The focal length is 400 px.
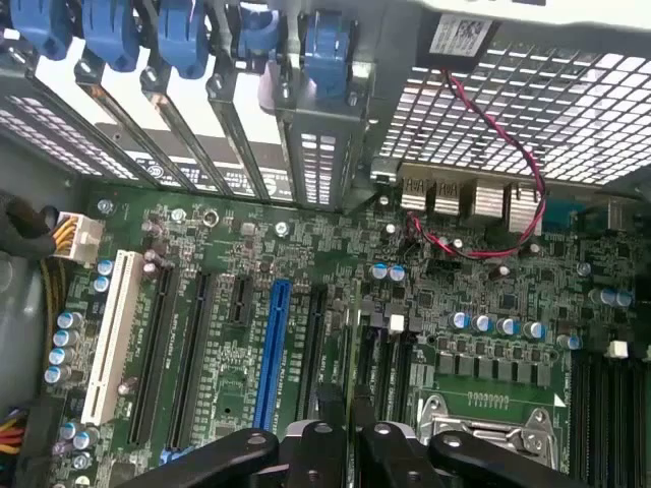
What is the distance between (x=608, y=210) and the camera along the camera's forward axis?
206 mm

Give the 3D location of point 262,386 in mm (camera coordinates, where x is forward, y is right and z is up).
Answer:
(202, -31, -70)

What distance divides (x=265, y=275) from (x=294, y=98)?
0.390ft

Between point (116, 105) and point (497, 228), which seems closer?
point (116, 105)

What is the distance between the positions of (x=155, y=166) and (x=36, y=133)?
4.8 centimetres

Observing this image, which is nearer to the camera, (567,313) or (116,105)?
(116,105)

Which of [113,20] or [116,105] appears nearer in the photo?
[113,20]

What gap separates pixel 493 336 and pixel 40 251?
0.23 metres

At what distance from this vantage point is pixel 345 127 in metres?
0.12

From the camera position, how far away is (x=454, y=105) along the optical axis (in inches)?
5.57

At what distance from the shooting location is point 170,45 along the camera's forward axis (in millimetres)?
109

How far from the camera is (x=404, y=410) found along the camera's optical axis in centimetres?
20.7

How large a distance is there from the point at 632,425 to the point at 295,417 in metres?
0.17

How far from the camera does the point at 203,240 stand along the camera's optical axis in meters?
0.22

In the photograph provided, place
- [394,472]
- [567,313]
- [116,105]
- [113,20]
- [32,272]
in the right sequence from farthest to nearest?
[567,313] > [32,272] > [116,105] > [113,20] > [394,472]

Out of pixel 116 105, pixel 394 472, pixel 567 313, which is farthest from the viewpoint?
pixel 567 313

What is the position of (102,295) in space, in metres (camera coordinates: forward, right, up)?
(0.214, -0.120, -0.025)

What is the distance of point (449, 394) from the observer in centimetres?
21.0

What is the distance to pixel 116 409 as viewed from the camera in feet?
0.67

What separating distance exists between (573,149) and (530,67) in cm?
6.4

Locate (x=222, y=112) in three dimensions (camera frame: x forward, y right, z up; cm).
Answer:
(12.8, -3.3, 4.4)

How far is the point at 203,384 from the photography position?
20.9 centimetres

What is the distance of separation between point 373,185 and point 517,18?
0.461 ft
